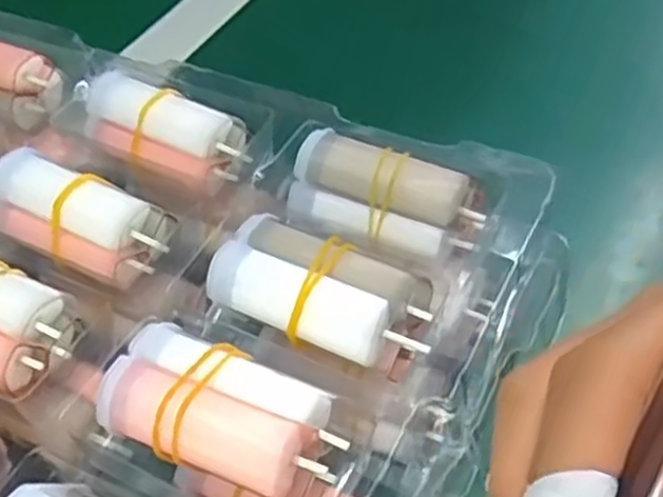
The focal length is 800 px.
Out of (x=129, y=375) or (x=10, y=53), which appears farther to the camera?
(x=10, y=53)

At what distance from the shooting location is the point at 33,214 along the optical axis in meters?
0.287

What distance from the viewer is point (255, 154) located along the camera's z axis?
32.4 centimetres

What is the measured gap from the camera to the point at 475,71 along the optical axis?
1102 mm

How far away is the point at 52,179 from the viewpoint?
0.288 m

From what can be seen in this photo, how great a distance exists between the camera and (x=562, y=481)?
0.140 meters

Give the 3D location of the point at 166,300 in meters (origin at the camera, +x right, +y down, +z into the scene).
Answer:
(-0.062, 0.020, 0.300)

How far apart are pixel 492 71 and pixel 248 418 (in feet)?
3.143

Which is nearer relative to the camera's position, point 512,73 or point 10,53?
point 10,53

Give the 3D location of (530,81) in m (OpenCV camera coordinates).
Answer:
(0.273, -0.229, 1.099)

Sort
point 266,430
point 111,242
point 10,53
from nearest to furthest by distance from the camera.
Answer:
point 266,430
point 111,242
point 10,53

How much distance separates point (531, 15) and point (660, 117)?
0.843 feet

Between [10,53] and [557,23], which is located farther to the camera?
[557,23]

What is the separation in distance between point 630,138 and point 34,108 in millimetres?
993

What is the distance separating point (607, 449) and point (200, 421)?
112 mm

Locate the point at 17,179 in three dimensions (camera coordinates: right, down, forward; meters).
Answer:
(-0.114, -0.025, 0.289)

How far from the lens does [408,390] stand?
266 mm

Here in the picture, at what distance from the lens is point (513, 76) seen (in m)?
1.093

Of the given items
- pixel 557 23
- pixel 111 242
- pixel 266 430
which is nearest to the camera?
pixel 266 430

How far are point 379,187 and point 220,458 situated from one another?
0.358 feet

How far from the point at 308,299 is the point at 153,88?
125mm

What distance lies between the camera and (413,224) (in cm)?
27.3

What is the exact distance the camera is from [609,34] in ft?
3.346
